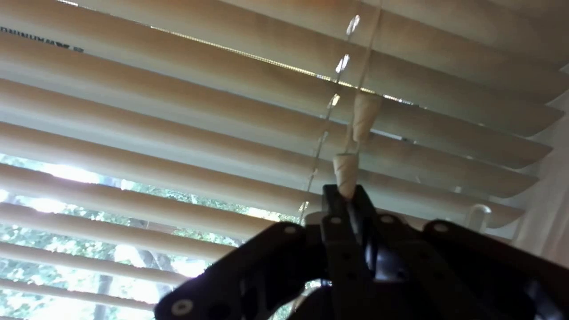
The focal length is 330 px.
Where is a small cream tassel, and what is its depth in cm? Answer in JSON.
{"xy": [345, 174], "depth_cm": 15.9}
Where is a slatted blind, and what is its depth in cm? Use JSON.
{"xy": [177, 156], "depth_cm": 17.4}
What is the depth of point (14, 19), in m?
0.147
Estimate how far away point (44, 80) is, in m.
0.157
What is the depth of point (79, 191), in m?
0.171
